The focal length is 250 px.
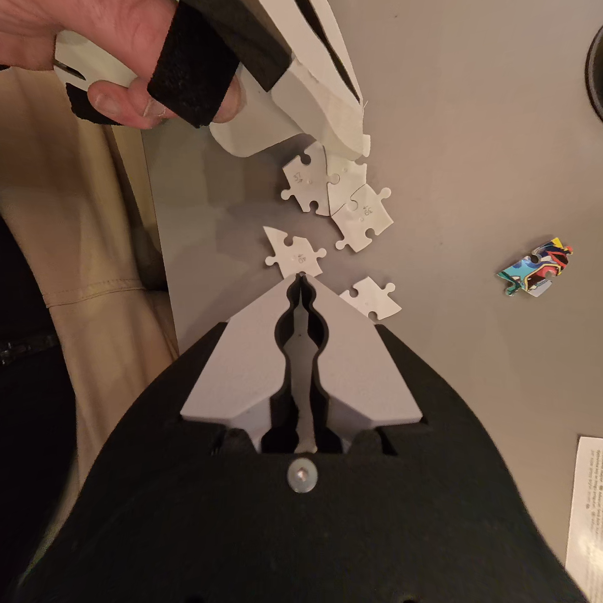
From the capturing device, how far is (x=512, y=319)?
0.154 m

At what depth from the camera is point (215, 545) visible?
41 millimetres

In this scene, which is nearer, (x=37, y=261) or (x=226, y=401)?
(x=226, y=401)

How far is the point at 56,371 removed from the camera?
15.1 cm

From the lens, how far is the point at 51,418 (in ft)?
0.479

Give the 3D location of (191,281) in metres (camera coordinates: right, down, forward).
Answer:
(-0.069, -0.012, 0.158)

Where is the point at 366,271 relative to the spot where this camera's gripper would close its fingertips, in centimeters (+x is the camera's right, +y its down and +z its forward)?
(3.9, -0.4, 0.4)

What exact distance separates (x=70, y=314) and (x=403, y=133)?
0.237m

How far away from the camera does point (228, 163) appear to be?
158 millimetres

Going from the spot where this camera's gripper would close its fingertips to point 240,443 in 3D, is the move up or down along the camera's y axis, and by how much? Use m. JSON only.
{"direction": "down", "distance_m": 0.047}

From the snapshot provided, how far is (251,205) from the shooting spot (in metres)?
0.158

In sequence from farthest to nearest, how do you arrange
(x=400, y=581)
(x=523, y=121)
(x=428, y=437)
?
(x=523, y=121) → (x=428, y=437) → (x=400, y=581)

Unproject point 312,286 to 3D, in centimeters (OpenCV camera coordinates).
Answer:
(0.5, -0.7, 12.0)

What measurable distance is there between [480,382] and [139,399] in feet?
0.583

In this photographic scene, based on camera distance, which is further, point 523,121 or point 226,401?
point 523,121

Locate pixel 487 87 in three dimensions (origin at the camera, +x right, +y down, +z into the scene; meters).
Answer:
(0.114, -0.131, 0.154)

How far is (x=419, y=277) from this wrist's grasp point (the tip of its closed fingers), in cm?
7.2

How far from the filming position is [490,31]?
0.505 ft

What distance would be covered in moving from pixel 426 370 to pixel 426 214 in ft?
0.377

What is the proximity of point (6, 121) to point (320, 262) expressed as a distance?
220 mm

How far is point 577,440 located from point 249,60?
10.10 inches

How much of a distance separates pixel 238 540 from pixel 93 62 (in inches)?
7.38

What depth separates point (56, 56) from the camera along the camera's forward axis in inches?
4.70

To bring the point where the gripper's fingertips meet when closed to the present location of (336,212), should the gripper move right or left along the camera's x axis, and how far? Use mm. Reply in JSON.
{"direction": "right", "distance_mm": 21}

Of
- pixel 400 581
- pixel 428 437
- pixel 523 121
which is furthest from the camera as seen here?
pixel 523 121

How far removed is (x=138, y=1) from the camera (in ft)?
0.244
